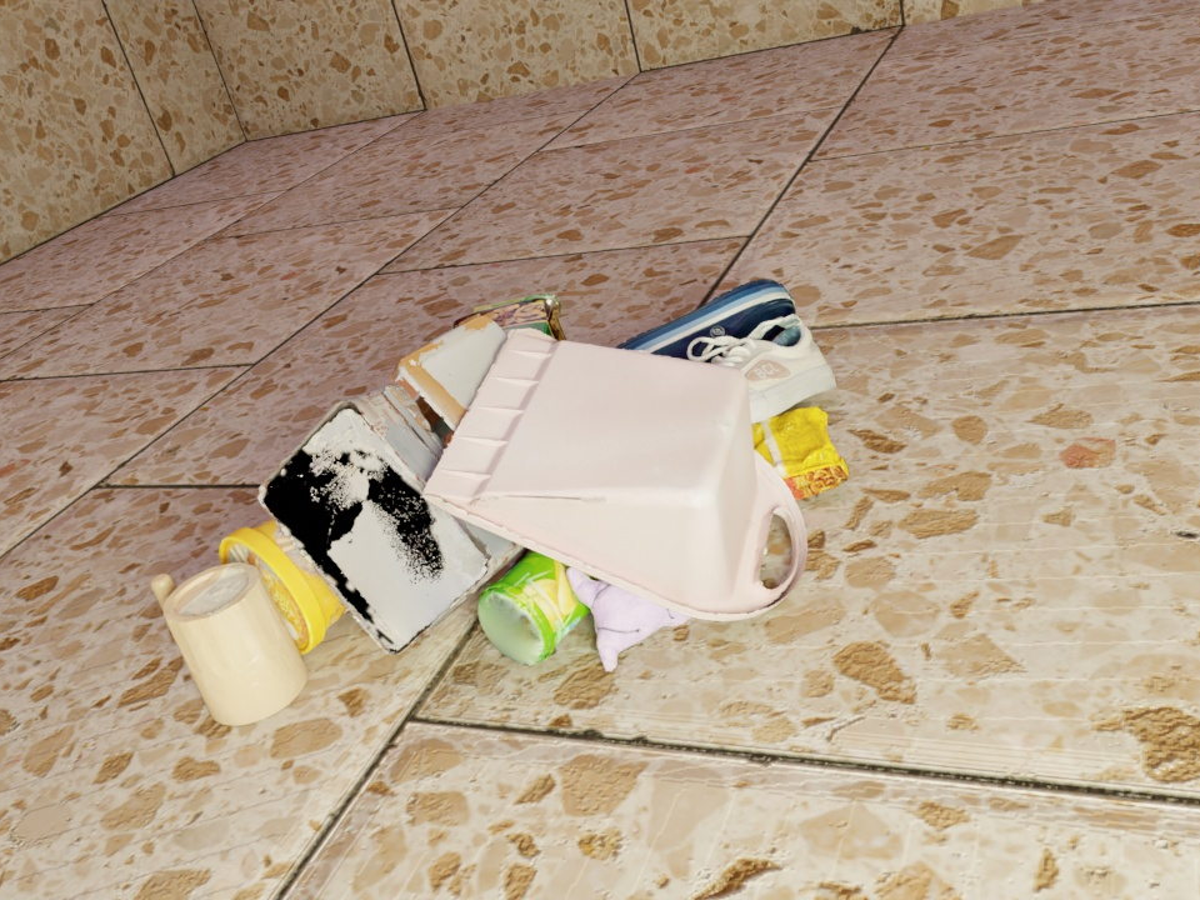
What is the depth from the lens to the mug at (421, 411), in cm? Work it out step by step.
Edge pixels: (388, 384), (446, 445)
True size across the line of sight ≈ 9.5 cm
Size in the image = sqrt((446 - 388)^2 + (445 - 384)^2) = 84 px
Focal length ≈ 1150 px
Depth = focal length * true size / size in the image = 1150 * 9.5 / 84 = 130.1 cm
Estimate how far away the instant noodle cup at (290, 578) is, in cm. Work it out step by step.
Edge pixels: (232, 531), (325, 638)
True size across the line of sight ≈ 12.2 cm
Size in the image = sqrt((325 - 232)^2 + (638 - 531)^2) = 142 px
Depth = focal length * true size / size in the image = 1150 * 12.2 / 142 = 98.8 cm
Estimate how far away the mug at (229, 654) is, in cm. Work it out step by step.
Edge pixels: (200, 572), (271, 716)
True size across the line of sight ≈ 13.1 cm
Size in the image = sqrt((271 - 200)^2 + (716 - 572)^2) = 161 px
Depth = focal length * true size / size in the image = 1150 * 13.1 / 161 = 93.6 cm
